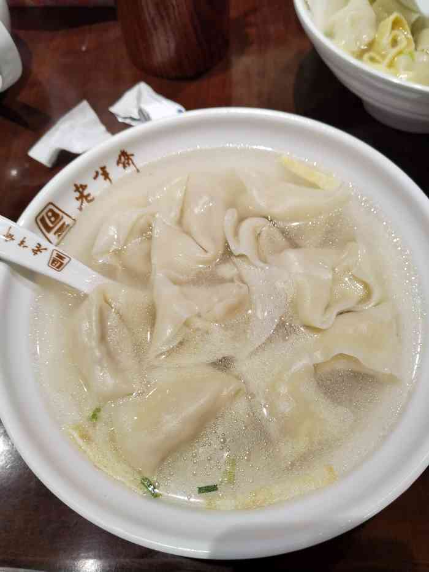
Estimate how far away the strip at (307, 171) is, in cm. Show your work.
Edge pixels: (282, 157), (338, 187)
Actual size ≈ 3.7 cm
Apparent size = sqrt((338 - 282)^2 + (187 - 157)^2) = 64 px
Focal length ≈ 430 px
Depth = focal length * actual size / apparent size = 430 * 3.7 / 64 = 24.9 cm
